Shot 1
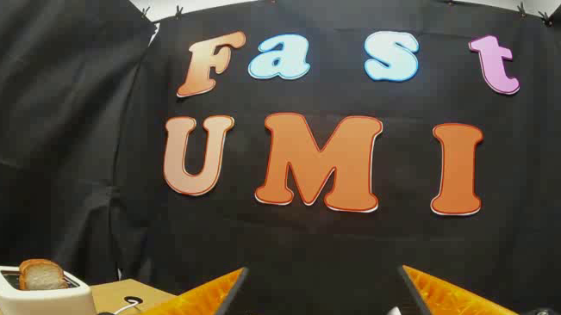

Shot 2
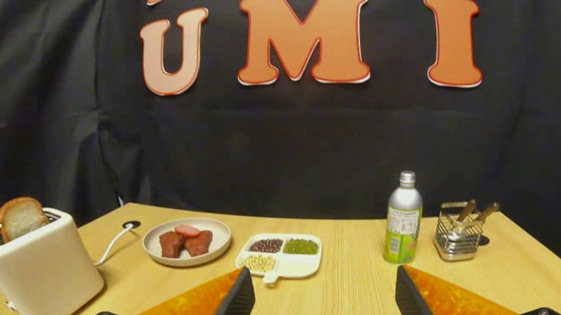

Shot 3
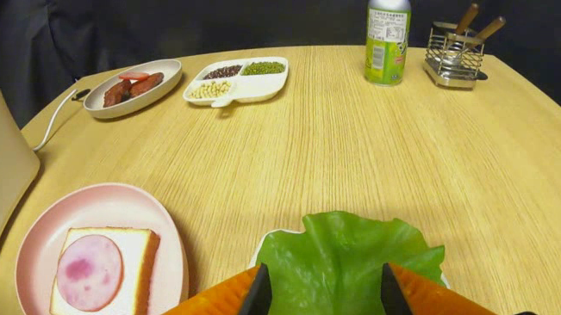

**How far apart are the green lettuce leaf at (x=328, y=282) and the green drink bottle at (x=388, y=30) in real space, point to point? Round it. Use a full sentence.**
The distance from the green lettuce leaf at (x=328, y=282) to the green drink bottle at (x=388, y=30) is 35 cm.

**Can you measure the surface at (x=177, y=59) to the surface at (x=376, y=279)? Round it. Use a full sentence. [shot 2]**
The vector from the surface at (x=177, y=59) to the surface at (x=376, y=279) has a length of 90 cm.

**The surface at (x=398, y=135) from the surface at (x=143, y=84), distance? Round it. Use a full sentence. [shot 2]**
The surface at (x=143, y=84) lies at a distance from the surface at (x=398, y=135) of about 87 cm.

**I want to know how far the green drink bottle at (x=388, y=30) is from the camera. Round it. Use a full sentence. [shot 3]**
The distance between the lens and the green drink bottle at (x=388, y=30) is 32 cm.

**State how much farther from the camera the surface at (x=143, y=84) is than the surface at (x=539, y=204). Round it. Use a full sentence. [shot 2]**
The surface at (x=143, y=84) is more remote from the camera than the surface at (x=539, y=204) by 36 cm.

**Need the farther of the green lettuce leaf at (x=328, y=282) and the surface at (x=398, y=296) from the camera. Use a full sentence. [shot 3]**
From the camera's viewpoint, the farther of the green lettuce leaf at (x=328, y=282) and the surface at (x=398, y=296) is the green lettuce leaf at (x=328, y=282).

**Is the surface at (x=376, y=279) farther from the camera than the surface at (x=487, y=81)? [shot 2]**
No

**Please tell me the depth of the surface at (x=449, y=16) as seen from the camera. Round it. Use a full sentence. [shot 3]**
From where the picture was taken, the surface at (x=449, y=16) is about 50 cm away.

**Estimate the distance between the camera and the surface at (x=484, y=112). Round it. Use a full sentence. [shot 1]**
Looking through the camera, the surface at (x=484, y=112) is about 71 cm away.

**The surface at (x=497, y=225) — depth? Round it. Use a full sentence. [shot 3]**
The surface at (x=497, y=225) lies at roughly 18 cm from the camera.

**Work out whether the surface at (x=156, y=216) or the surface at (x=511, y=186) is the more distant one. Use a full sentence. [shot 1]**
When the surface at (x=156, y=216) and the surface at (x=511, y=186) are compared by camera distance, the farther is the surface at (x=156, y=216).

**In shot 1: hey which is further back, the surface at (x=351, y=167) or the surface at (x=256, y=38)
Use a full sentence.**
Of the surface at (x=351, y=167) and the surface at (x=256, y=38), the camera is farther from the surface at (x=256, y=38).

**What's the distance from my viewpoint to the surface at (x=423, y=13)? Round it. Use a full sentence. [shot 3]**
The surface at (x=423, y=13) appears at a camera distance of 51 cm.

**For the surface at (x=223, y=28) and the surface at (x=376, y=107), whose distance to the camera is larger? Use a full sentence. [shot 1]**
Of the surface at (x=223, y=28) and the surface at (x=376, y=107), the one sitting further away is the surface at (x=223, y=28).

